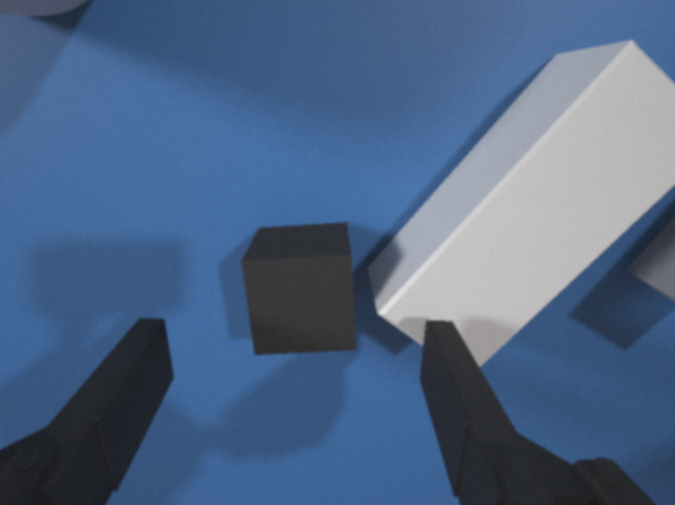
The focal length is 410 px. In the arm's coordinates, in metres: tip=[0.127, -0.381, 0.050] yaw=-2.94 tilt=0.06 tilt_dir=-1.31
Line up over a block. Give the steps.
Block: pixel (300, 289)
Where the gripper would land: (298, 327)
Offset right in the picture ≈ 0.001 m
Offset up in the picture ≈ 0.014 m
Picture right, in the arm's axes = (cos(yaw), sin(yaw)) = (cos(-2.94), sin(-2.94)) = (-0.980, -0.200)
Picture up, in the arm's axes = (-sin(yaw), cos(yaw)) = (0.200, -0.980)
Move = offset right · picture right + offset up · picture up = 0.001 · (-0.980, -0.200) + 0.014 · (0.200, -0.980) = (0.002, -0.014) m
Target = tip + move = (0.127, -0.381) + (0.002, -0.014) = (0.129, -0.395) m
Distance to move = √(0.002² + (-0.014)²) = 0.014 m
Lined up before moving (within 0.02 m)? 0.014 < 0.02, so yes
